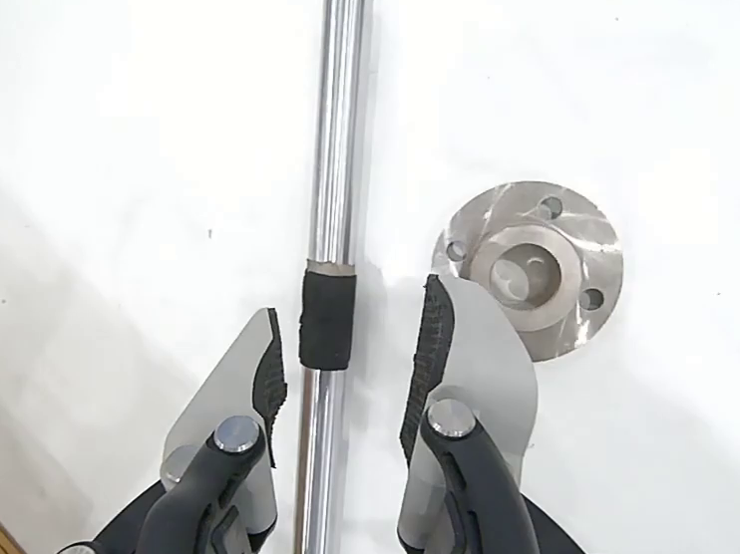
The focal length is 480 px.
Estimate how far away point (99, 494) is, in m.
0.226
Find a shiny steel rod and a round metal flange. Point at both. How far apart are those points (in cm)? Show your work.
Shiny steel rod: at (338, 127), depth ≈ 15.4 cm
Round metal flange: at (528, 268), depth ≈ 13.7 cm
Gap across the image ≈ 7.3 cm
Depth gap = 15.4 − 13.7 = 1.7 cm
Distance = √(gap across the image² + depth gap²) = √(7.3² + 1.7²) = 7.5 cm
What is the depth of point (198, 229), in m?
0.188
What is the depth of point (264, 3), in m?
0.167
